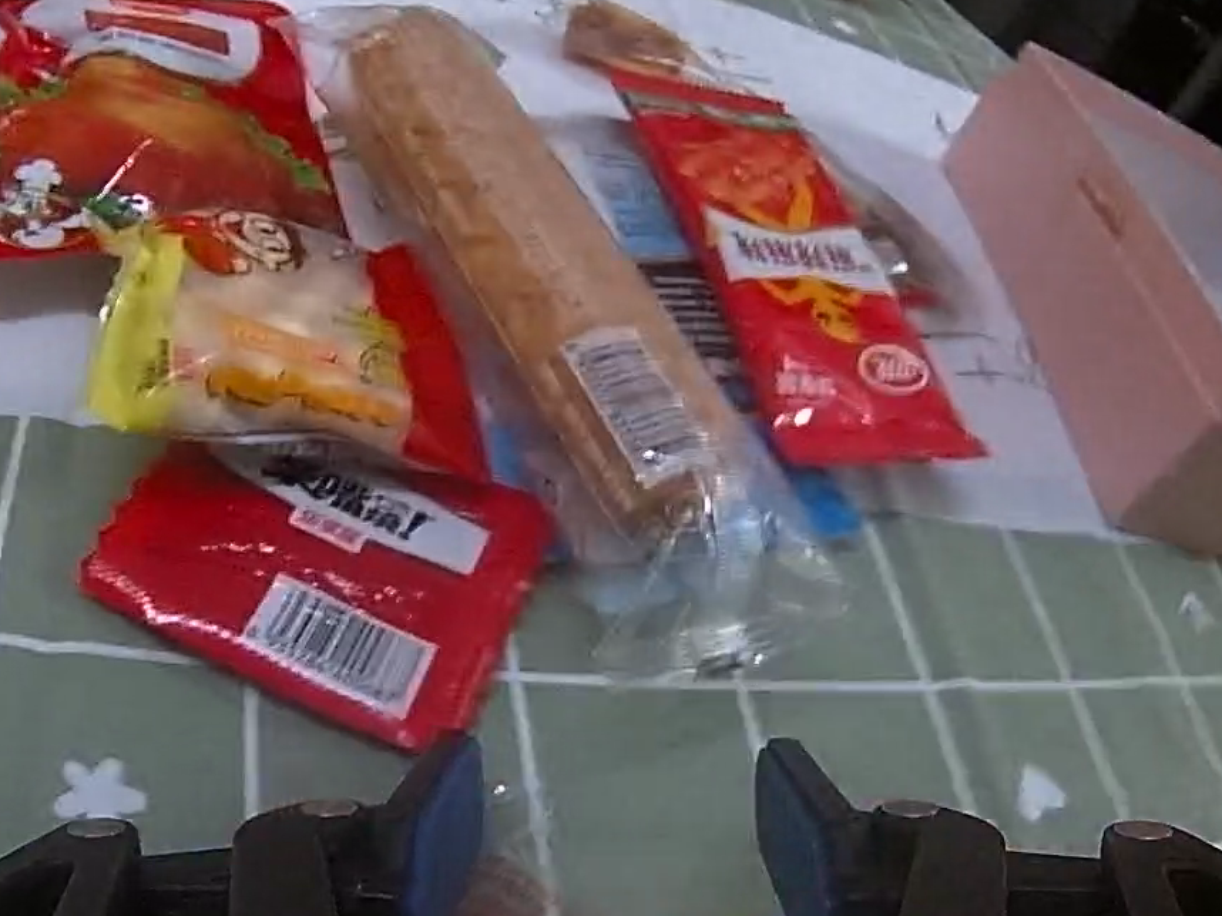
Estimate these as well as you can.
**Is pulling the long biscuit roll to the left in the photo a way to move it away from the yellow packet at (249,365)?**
no

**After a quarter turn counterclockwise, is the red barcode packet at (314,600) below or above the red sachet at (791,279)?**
below

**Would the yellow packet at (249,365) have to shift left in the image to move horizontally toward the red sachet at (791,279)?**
no

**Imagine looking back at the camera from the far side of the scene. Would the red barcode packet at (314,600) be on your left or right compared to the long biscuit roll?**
right

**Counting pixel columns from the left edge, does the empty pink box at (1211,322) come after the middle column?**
yes

